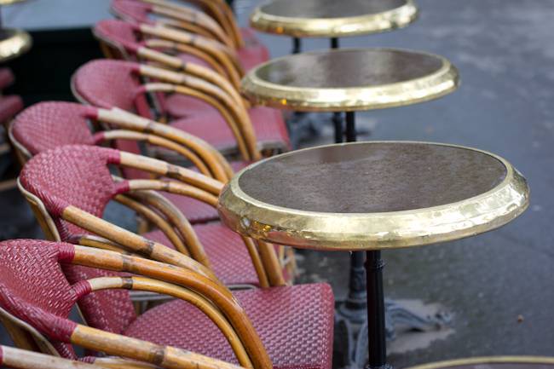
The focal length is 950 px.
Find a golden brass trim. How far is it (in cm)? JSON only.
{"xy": [373, 223], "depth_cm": 183.5}
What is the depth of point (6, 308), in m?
1.651
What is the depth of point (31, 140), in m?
2.276
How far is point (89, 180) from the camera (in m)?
2.250
